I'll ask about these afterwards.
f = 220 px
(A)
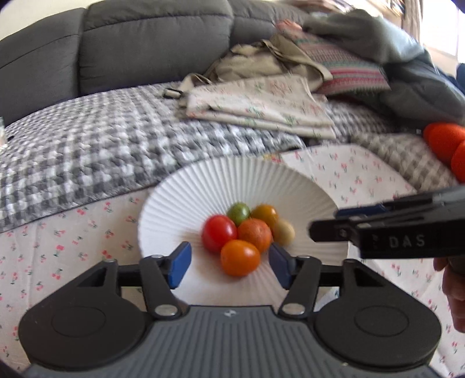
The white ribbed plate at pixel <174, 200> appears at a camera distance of 0.24 m.
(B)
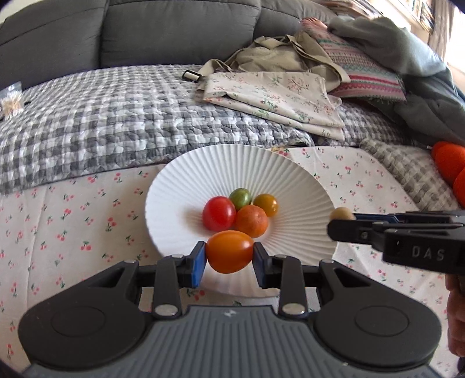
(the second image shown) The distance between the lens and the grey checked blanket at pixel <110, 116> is 0.30 m.
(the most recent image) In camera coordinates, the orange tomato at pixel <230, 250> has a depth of 0.14 m.
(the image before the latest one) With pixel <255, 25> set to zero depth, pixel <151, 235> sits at -0.50 m.
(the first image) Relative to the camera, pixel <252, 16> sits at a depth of 0.69 m.
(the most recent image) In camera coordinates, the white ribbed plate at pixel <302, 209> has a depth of 0.26 m.
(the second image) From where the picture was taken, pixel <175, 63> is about 0.64 m away.
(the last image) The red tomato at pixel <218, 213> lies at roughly 0.22 m from the camera.
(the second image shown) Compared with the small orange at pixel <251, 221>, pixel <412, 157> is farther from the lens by 0.13 m.
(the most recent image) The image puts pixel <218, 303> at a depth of 0.19 m.
